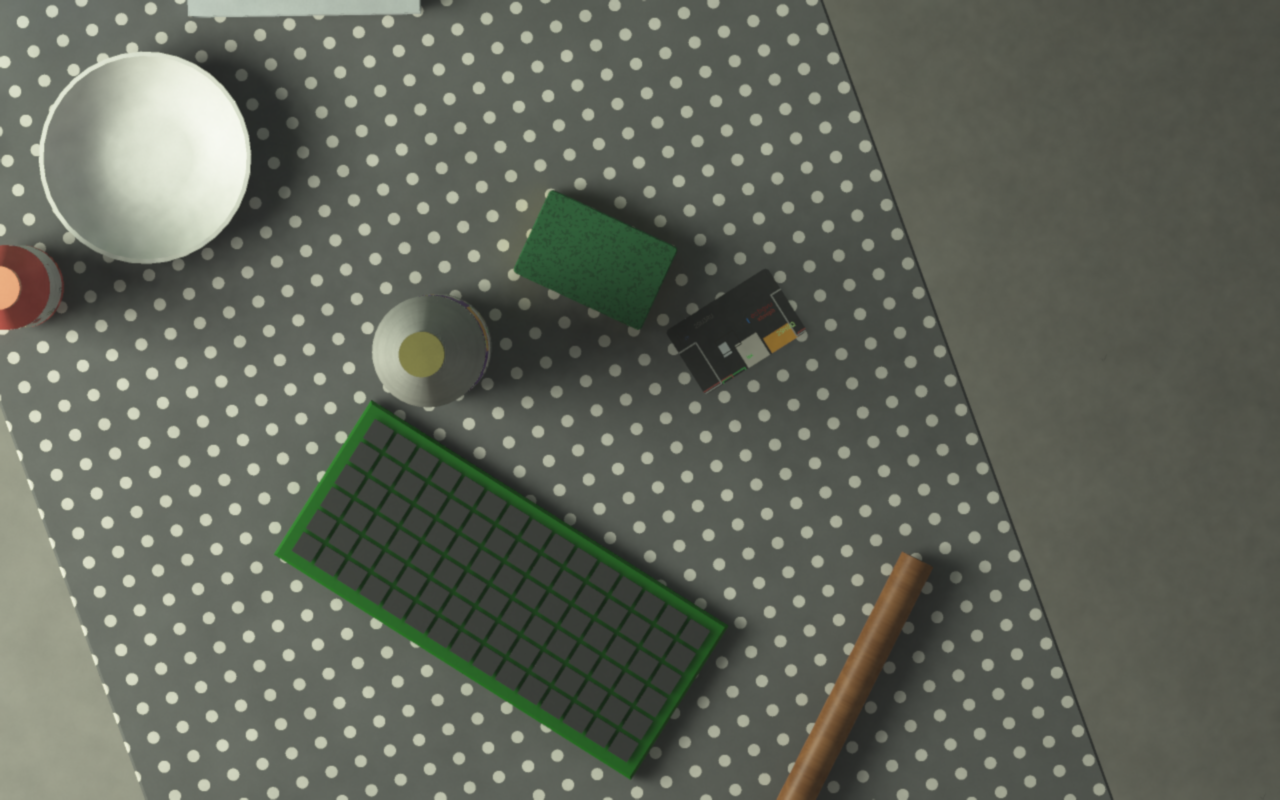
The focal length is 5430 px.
Prompt: Guess how far the spot at pixel <558, 593> is from the lens. Give it in centimeters.
Response: 386

Prompt: How far away does the spot at pixel <675, 651> sit from the point where this was shot? Give it in centimeters.
Response: 386

Prompt: I need to know: is the bowl at <144, 157> over 700 centimetres from the camera? (yes/no)
Response: No

Prompt: Quick one: depth of the sponge at <595, 259>? Give it in centimeters.
Response: 385

